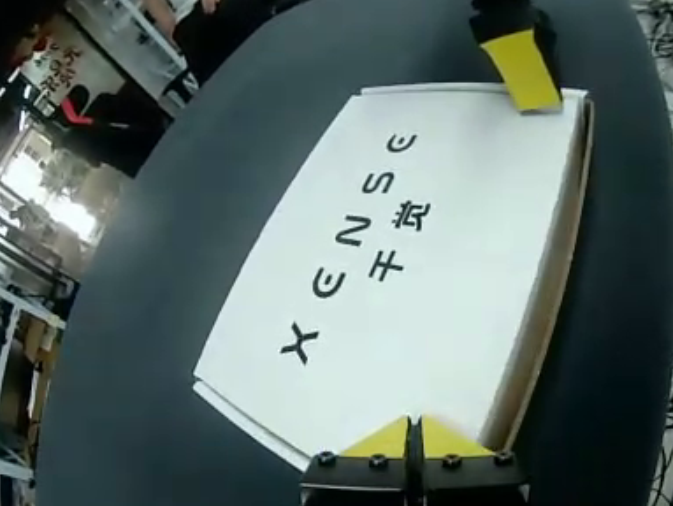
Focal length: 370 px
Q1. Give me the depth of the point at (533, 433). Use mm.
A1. The point at (533, 433) lies at roughly 120 mm from the camera.

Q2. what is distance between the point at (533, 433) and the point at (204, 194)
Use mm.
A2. Going straight from the point at (533, 433) to the point at (204, 194) covers 359 mm.

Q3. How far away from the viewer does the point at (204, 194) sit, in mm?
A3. The camera is separated from the point at (204, 194) by 372 mm.

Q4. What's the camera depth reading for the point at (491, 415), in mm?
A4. The point at (491, 415) lies at roughly 101 mm from the camera.

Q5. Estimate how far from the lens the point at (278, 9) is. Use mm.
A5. The distance from the camera to the point at (278, 9) is 1207 mm.

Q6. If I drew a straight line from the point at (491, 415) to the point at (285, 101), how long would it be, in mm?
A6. The distance separating the point at (491, 415) and the point at (285, 101) is roughly 378 mm.

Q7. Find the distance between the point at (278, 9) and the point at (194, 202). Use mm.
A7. Taking depth into account, the point at (278, 9) and the point at (194, 202) are 1220 mm apart.

